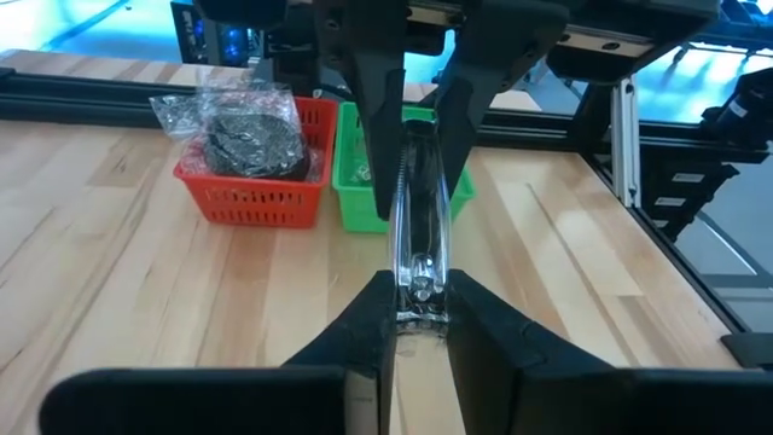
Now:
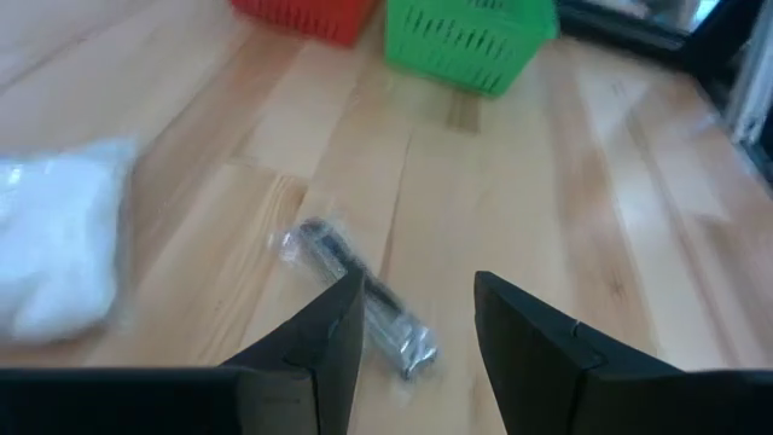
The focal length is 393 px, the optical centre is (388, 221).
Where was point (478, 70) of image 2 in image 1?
hidden
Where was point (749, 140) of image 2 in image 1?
[635, 203]
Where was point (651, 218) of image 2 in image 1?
[584, 309]
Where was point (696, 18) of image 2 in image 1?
[568, 106]
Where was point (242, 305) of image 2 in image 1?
out of view
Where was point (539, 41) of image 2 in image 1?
[466, 200]
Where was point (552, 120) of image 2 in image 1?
[488, 240]
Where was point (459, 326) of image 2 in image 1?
out of view
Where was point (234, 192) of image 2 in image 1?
hidden
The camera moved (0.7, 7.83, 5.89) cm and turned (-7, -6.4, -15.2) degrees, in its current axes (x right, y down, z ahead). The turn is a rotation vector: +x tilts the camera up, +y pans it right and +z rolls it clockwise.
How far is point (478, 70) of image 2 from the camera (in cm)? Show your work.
In image 1: hidden, so can't triangulate
Depth ~ 26.9 cm
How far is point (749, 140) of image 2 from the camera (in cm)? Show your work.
In image 1: (635, 203)
Lens distortion: small
Without the rotation = (635, 203) rotated by (7, 6.4, 15.2) degrees = (704, 229)
Shift in y = 229 - 140 = 89 px
Pixels from centre = 229 - 221 = 8 px
Depth = (focal length * move down - pixels from centre * move ahead) / shift = (393 * 7.83 - 8 * 5.89) / 89 = (3077.19 - 47.12) / 89 = 3030.07 / 89 = 34.0 cm
